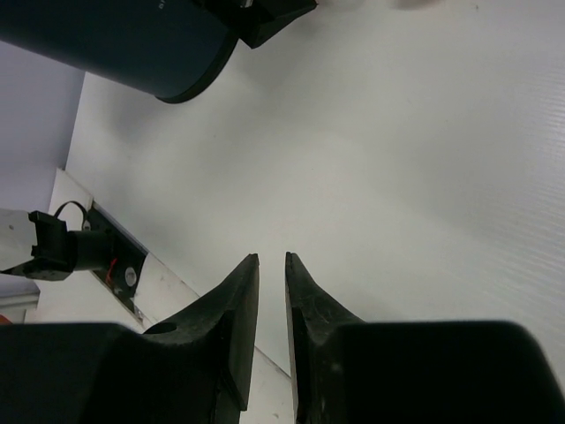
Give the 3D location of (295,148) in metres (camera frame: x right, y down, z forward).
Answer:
(0.011, -0.065, 0.348)

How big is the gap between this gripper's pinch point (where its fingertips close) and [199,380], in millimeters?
96

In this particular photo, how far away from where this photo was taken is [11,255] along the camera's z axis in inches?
16.74

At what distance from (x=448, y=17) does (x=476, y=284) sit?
0.658 ft

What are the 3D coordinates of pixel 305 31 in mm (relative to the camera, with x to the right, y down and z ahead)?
(21, -183, 346)

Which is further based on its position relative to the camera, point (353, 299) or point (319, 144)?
point (319, 144)

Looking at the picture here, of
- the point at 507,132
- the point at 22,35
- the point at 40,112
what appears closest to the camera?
the point at 507,132

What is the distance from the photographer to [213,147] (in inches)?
16.75

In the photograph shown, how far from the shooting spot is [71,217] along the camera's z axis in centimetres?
67.0

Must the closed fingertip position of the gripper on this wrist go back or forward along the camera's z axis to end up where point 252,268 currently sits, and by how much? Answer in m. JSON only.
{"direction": "back", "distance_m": 0.026}

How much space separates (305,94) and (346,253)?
0.527 feet

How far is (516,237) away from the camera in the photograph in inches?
9.06

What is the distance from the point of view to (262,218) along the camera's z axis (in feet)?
1.215

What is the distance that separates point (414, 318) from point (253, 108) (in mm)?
266

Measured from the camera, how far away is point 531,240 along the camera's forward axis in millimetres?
225

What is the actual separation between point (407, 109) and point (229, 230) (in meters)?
0.227

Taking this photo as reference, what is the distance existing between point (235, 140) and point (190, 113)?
99 millimetres

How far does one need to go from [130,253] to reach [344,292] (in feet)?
1.182

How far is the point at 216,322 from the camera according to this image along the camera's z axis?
77 mm

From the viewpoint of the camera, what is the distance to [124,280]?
53.4cm

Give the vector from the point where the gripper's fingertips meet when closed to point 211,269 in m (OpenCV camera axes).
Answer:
(-0.082, 0.047, 0.269)

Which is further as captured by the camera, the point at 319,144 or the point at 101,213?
the point at 101,213

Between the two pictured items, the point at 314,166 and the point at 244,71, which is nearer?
the point at 314,166

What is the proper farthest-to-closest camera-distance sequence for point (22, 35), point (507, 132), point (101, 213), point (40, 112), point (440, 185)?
1. point (40, 112)
2. point (101, 213)
3. point (22, 35)
4. point (440, 185)
5. point (507, 132)

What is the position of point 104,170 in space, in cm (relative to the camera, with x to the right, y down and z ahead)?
(-31.3, -7.6, 60.4)

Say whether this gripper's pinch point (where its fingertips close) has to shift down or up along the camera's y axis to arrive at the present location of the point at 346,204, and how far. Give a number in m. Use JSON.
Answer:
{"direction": "up", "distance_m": 0.028}

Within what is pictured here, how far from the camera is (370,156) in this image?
0.298 metres
